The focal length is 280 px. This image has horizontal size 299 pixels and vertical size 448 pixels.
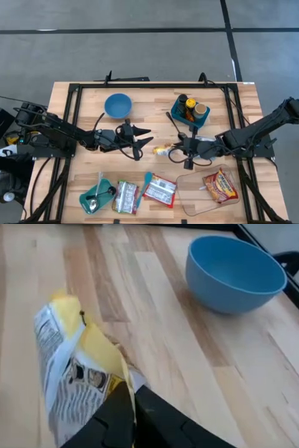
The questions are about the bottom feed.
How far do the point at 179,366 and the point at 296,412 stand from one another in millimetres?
155

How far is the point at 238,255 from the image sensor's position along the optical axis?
0.504 m

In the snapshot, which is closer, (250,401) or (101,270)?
(250,401)

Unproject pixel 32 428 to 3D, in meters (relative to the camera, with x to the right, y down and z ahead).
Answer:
(-0.117, 0.093, 0.262)

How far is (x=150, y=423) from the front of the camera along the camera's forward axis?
2.91 inches

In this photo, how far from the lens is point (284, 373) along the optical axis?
0.417 meters

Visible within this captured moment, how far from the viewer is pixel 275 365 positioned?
1.393 ft

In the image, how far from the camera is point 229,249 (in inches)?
19.84

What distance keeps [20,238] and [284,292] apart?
495 millimetres

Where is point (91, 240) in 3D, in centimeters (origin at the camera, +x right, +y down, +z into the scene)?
(-11.0, -18.0, 52.3)

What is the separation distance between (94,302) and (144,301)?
0.266 ft

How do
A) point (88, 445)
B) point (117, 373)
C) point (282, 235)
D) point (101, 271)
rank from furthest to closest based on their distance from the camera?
1. point (282, 235)
2. point (101, 271)
3. point (117, 373)
4. point (88, 445)

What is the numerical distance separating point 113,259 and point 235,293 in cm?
21.8

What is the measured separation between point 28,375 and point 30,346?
4.2 cm

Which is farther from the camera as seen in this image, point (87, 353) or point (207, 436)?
point (87, 353)

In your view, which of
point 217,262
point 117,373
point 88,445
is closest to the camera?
point 88,445

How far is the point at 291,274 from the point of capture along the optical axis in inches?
24.96

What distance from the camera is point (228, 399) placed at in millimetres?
358

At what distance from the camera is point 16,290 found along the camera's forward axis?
1.260 ft

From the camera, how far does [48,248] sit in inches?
18.65

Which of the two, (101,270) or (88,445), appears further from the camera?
(101,270)

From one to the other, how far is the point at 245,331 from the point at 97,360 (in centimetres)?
38.1

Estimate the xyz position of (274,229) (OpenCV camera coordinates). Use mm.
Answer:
(1310, -1132, 3253)
